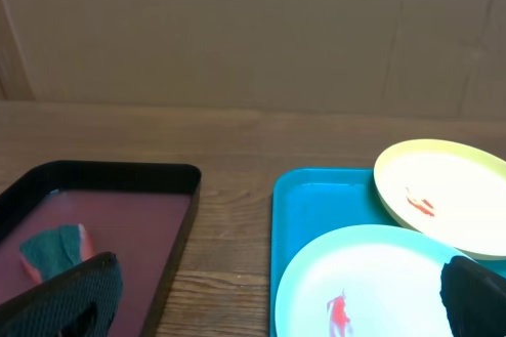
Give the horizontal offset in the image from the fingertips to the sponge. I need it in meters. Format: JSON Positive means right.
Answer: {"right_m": -0.192}
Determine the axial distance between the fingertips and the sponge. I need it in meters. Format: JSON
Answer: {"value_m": 0.140}
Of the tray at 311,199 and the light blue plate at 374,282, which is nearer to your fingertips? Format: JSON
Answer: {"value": "light blue plate"}
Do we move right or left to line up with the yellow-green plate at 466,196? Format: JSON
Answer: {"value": "right"}
